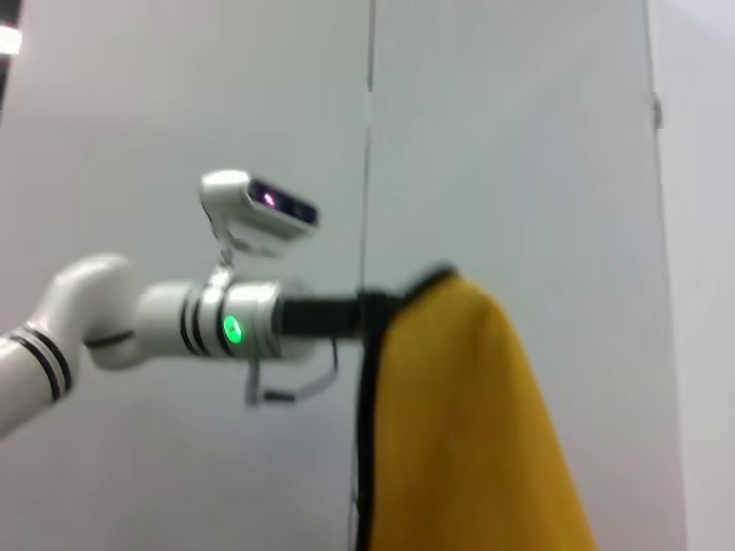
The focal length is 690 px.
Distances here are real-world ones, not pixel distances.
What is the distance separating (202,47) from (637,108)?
581mm

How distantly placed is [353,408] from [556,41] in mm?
569

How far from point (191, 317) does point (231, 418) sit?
0.830 ft

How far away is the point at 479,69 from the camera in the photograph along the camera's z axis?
0.903 m

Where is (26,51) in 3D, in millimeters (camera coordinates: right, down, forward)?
(-369, -240, 743)

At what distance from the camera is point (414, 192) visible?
835 millimetres

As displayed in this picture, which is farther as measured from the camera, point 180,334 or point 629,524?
point 629,524

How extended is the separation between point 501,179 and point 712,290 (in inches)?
11.04

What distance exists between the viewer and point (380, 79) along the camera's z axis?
0.858 meters

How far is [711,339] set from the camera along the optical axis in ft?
2.698

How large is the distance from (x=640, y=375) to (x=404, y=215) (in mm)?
351

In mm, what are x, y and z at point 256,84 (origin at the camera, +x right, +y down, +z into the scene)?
(-138, -224, 810)

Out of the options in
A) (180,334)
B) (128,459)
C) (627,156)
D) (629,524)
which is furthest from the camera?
(627,156)

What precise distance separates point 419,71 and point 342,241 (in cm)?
25.1

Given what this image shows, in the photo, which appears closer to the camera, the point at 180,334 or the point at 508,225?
the point at 180,334

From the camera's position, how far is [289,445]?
721 mm

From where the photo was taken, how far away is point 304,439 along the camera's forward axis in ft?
2.383

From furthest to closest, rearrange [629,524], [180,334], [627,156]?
1. [627,156]
2. [629,524]
3. [180,334]

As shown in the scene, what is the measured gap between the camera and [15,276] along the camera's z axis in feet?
2.270

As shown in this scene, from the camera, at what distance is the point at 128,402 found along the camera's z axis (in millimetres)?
691

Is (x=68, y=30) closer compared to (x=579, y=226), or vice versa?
(x=68, y=30)

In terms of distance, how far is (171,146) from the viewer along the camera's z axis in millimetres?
765

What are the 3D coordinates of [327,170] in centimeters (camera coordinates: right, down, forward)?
(-5.5, -12.4, 81.0)
